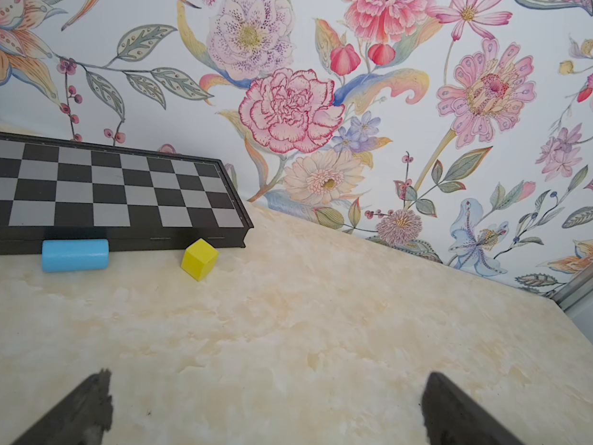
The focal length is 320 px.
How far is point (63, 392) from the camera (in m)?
0.25
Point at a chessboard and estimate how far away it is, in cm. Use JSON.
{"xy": [31, 188], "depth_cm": 34.1}
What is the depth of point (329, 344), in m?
0.39
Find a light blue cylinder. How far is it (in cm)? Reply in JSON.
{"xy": [67, 254], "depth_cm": 31.3}
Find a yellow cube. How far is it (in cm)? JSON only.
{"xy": [200, 256], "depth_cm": 36.9}
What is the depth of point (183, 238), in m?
0.40
